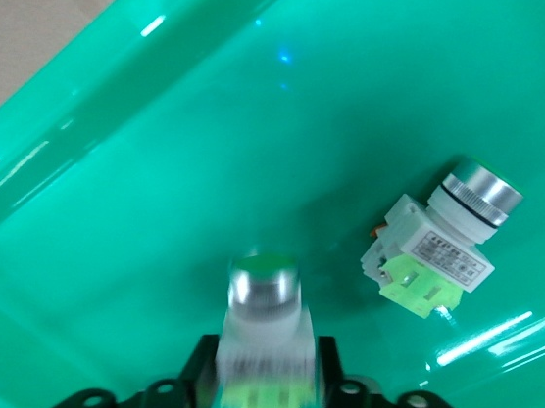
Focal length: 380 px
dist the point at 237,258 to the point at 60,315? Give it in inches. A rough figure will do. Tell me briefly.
approx 4 inches

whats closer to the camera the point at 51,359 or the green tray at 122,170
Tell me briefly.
The green tray at 122,170 is nearer.

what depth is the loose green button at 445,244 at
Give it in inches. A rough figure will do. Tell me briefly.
Maybe 6 inches.

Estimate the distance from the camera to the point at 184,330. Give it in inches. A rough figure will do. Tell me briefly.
8 inches from the camera.

